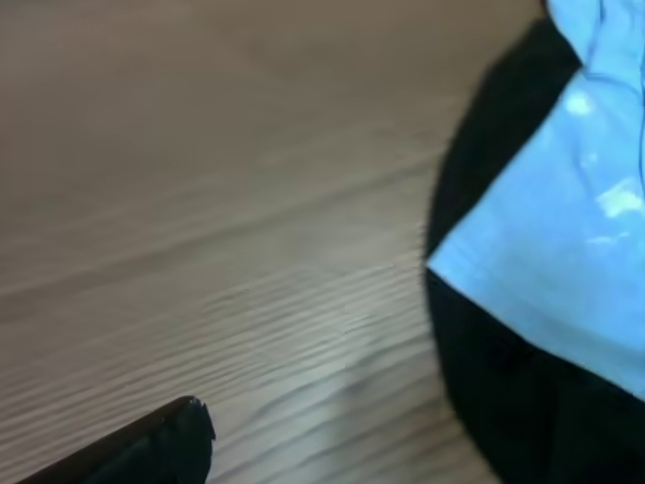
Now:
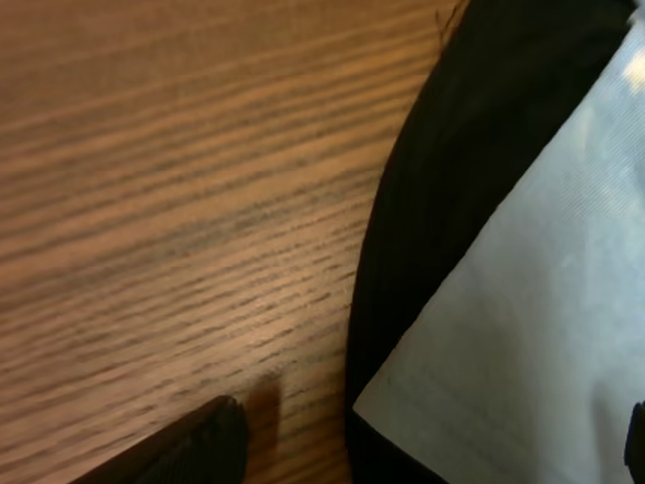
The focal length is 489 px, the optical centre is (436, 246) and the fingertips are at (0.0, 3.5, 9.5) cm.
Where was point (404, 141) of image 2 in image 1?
[452, 146]
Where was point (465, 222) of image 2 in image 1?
[480, 184]
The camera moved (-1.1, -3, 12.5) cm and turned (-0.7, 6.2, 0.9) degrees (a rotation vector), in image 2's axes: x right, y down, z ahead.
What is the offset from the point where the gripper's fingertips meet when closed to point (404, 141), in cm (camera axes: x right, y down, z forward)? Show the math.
Same point in image 1: (452, 146)
Lens distortion: small
With the camera's turn undone = (452, 146) rotated by (0.7, -6.2, -0.9) degrees = (397, 140)
Shift in x = 397 - 404 = -7 px, too small to triangulate
Estimated depth ~ 13.1 cm
Right of the camera = (x - centre x) * depth / focal length = (404 - 436) * 13.1 / 489 = -0.9 cm
Down from the camera = (y - centre y) * depth / focal length = (141 - 246) * 13.1 / 489 = -2.8 cm
Offset = (right, down, depth) - fingertips = (-0.9, -2.8, 13.1) - (0.0, 3.5, 9.5) = (-0.9, -6.3, 3.6) cm
Between the fingers? no
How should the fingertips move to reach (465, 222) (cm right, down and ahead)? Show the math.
Same point in image 1: (480, 184)
Lens distortion: too large to triangulate
Estimated depth ~ 12.5 cm
Right of the camera = (x - centre x) * depth / focal length = (465 - 436) * 12.5 / 489 = 0.7 cm
Down from the camera = (y - centre y) * depth / focal length = (222 - 246) * 12.5 / 489 = -0.6 cm
Offset = (right, down, depth) - fingertips = (0.7, -0.6, 12.5) - (0.0, 3.5, 9.5) = (0.7, -4.1, 3.0) cm
Between the fingers? no
